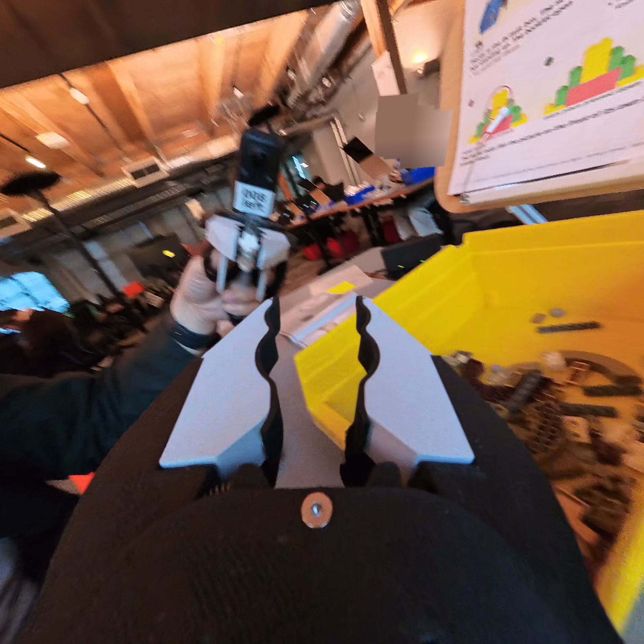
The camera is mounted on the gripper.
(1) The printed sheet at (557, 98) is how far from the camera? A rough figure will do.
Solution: 25 cm
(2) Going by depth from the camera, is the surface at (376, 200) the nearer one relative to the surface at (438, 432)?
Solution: no
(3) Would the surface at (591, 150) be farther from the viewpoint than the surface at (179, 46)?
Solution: no
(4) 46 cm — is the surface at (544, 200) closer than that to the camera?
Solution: yes
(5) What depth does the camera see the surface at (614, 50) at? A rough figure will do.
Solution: 22 cm
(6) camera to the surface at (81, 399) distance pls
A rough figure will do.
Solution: 36 cm
